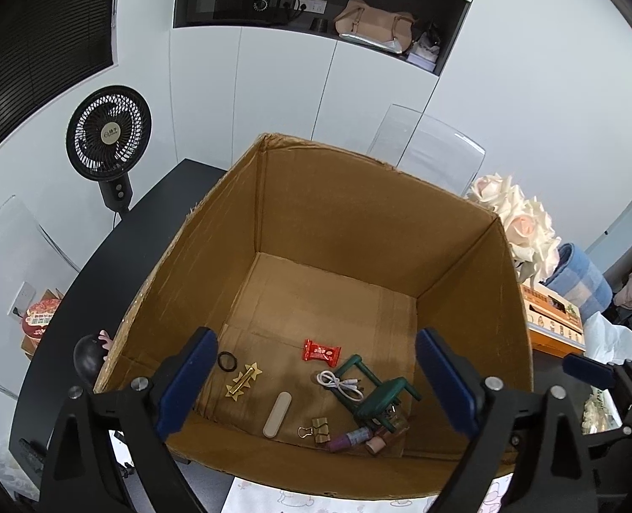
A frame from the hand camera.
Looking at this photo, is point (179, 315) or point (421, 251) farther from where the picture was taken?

Point (421, 251)

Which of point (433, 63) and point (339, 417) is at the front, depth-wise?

Point (339, 417)

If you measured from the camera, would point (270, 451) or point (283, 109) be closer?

Point (270, 451)

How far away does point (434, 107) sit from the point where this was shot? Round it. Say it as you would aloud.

Eighty-six centimetres

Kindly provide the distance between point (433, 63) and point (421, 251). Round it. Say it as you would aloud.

Ninety-six centimetres

